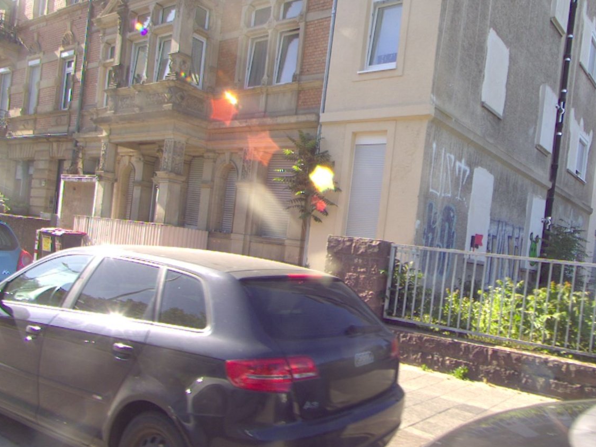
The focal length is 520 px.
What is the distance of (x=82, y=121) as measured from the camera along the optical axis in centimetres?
2060

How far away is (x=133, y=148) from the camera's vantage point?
57.2 feet

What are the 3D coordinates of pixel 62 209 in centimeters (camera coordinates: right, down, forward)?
(-805, -40, 2000)

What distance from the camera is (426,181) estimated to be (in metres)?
10.5

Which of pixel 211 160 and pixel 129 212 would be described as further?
pixel 129 212

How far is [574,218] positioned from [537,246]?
4.36 m

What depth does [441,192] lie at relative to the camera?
36.0ft

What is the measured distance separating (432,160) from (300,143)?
3434mm

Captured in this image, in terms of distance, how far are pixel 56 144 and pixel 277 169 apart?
11.3 metres

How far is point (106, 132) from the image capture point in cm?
1680

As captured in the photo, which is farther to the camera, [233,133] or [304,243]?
[233,133]

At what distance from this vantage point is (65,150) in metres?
21.1

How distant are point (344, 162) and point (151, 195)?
817cm

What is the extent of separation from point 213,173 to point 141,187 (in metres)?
3.46

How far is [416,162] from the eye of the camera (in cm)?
1045

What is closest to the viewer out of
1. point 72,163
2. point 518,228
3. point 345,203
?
point 345,203

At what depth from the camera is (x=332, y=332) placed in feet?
9.74

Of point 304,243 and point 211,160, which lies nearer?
point 304,243

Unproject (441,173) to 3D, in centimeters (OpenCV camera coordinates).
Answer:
(302, -102, 1088)

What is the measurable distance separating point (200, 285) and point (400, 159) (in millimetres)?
8312

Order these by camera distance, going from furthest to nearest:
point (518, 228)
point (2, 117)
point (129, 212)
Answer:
point (2, 117) → point (129, 212) → point (518, 228)

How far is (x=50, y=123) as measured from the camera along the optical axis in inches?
867

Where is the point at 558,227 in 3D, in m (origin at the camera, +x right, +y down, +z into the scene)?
(8.85, 0.07, 16.84)
